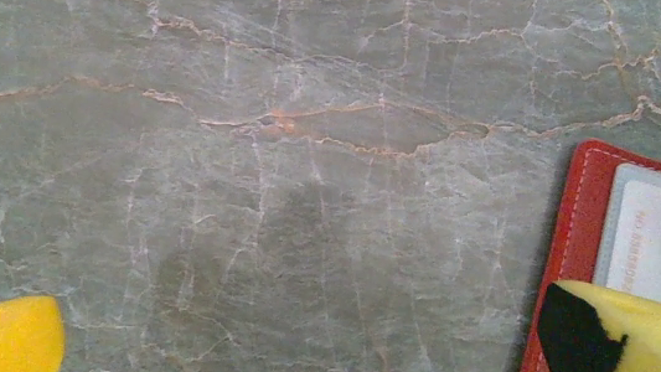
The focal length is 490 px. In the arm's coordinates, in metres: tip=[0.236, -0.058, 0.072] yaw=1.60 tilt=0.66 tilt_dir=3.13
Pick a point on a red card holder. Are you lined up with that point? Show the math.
Red card holder: at (594, 161)
Where the gripper would land, going straight down: (295, 277)
Gap right in the image ≈ 0.100 m
Gap up in the image ≈ 0.036 m
Image right, in the arm's axes = (cos(yaw), sin(yaw)) = (cos(1.60), sin(1.60)) = (-0.029, 1.000)
Image up, in the arm's axes = (-sin(yaw), cos(yaw)) = (-1.000, -0.029)
Move = gap right × image right + gap up × image up = 0.100 × (-0.029, 1.000) + 0.036 × (-1.000, -0.029) = (-0.039, 0.099) m
New position = tip + move = (0.236, -0.058) + (-0.039, 0.099) = (0.197, 0.041) m
Distance to move = √((-0.039)² + 0.099²) = 0.106 m
Lined up (within 0.02 m)? 0.106 ≥ 0.02, so no
